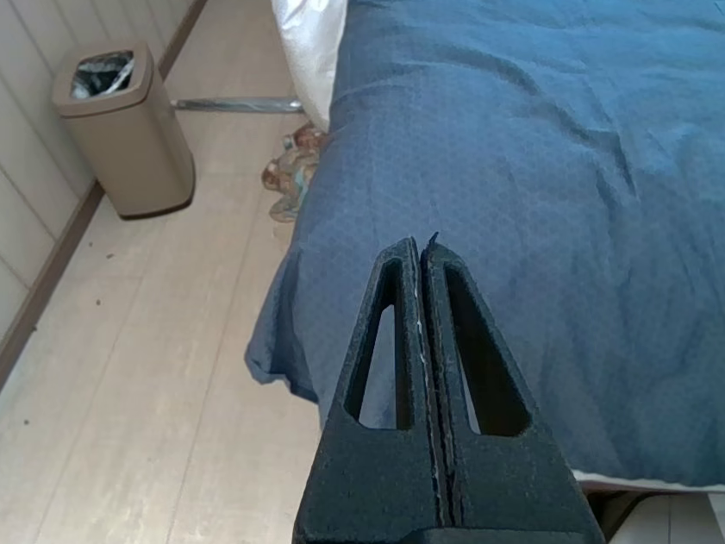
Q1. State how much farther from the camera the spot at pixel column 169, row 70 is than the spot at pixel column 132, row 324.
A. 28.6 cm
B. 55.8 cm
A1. B.

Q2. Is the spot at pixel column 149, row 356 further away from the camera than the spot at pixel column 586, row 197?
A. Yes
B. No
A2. A.

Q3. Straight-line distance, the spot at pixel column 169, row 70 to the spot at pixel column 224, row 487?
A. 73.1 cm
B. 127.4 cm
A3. B.

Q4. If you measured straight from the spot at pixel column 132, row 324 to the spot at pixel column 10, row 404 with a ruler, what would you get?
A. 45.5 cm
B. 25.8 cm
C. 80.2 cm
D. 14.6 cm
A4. B.

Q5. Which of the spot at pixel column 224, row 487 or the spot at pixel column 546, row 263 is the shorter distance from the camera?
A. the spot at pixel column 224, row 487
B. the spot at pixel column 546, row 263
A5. B.

